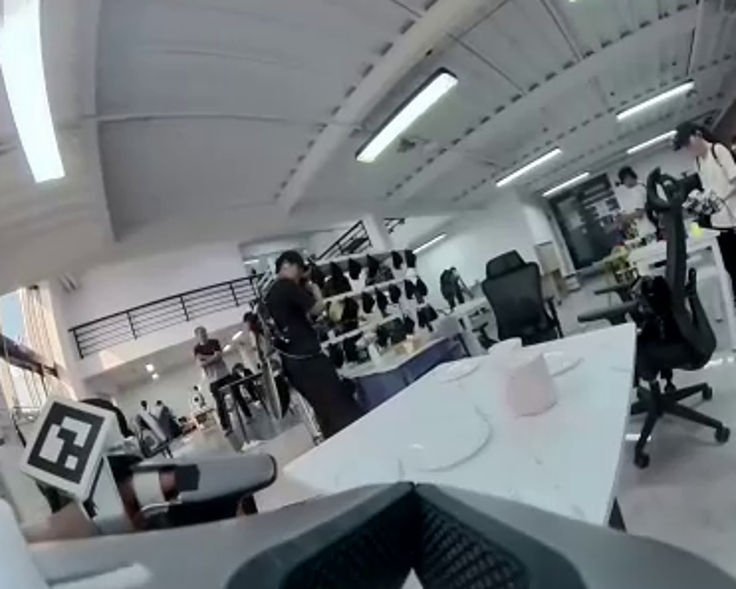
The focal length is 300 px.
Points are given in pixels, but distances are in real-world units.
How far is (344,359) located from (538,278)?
205.0cm

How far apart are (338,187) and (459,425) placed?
13.077ft

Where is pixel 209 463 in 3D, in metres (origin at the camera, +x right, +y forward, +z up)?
(-0.122, 0.192, -0.119)

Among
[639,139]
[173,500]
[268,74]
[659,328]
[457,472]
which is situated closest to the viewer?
[173,500]

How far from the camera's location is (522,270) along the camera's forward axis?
2.23 m

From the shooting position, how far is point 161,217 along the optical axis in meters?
3.00

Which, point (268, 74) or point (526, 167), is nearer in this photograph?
point (268, 74)

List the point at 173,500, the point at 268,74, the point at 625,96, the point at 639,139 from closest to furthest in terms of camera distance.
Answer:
the point at 173,500
the point at 268,74
the point at 625,96
the point at 639,139

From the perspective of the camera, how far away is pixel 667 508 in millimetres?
567

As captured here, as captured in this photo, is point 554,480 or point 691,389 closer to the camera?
point 554,480

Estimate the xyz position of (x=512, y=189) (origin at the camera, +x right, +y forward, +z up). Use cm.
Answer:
(246.9, 479.4, 191.4)

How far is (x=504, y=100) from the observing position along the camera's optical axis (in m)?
3.10

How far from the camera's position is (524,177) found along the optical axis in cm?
485.3

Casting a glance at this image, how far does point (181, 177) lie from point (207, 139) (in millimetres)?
525

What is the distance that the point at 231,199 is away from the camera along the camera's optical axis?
11.049 feet

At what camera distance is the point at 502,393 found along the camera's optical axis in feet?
1.89

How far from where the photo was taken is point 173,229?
123.21 inches

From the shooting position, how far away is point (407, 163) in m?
4.11

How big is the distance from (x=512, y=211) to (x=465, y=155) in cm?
149.4

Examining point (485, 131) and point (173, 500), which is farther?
point (485, 131)

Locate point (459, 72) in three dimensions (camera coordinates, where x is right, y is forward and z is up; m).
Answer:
(0.787, 2.493, 2.158)

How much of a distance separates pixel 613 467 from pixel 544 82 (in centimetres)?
409.6

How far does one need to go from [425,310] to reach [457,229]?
8.334ft
